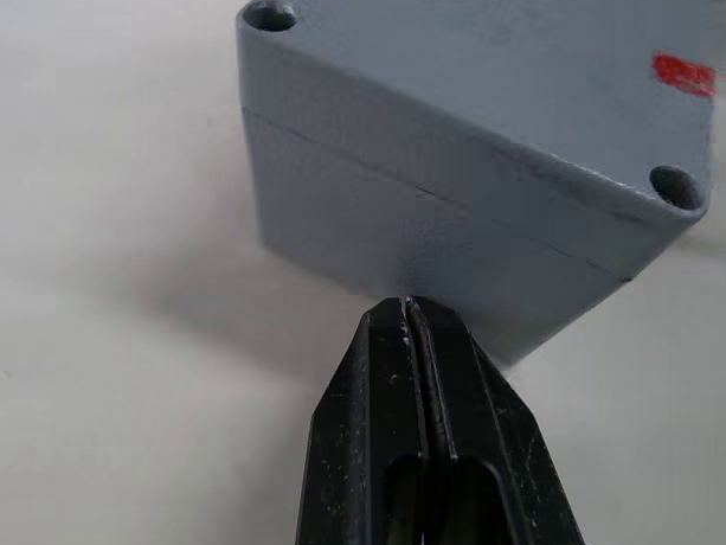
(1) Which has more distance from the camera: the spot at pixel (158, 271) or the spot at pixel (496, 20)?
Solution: The more distant is the spot at pixel (158, 271).
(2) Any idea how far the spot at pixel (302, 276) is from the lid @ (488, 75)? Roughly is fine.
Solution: They're about 6 cm apart.
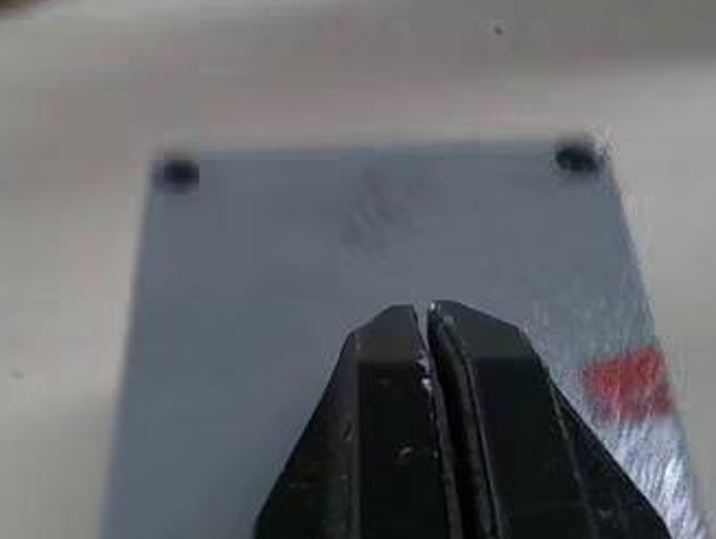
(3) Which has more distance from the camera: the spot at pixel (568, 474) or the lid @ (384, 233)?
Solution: The more distant is the lid @ (384, 233).
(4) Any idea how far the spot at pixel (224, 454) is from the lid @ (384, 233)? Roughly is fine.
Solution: They're about 4 cm apart.
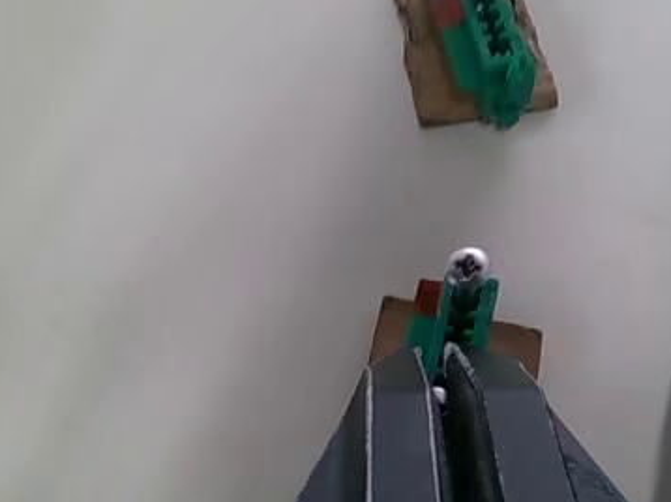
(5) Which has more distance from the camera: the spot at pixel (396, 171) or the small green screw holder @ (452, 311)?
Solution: The more distant is the spot at pixel (396, 171).
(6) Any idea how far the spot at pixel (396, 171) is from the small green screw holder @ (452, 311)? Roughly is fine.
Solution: They're about 5 cm apart.
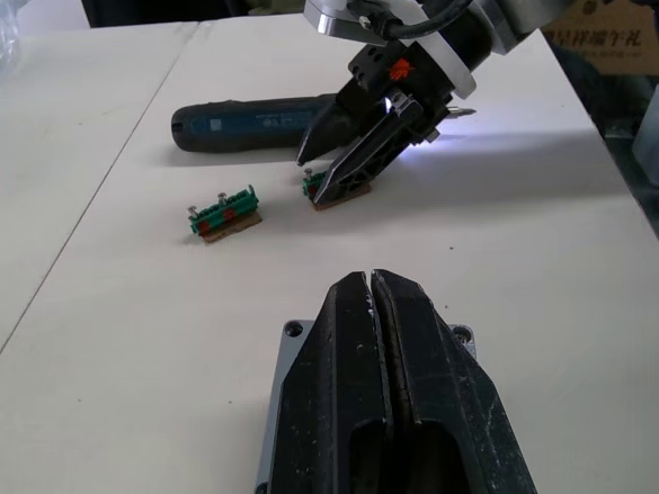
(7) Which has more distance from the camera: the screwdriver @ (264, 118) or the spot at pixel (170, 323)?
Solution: The more distant is the screwdriver @ (264, 118).
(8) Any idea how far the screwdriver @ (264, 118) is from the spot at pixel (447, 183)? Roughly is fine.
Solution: They're about 14 cm apart.
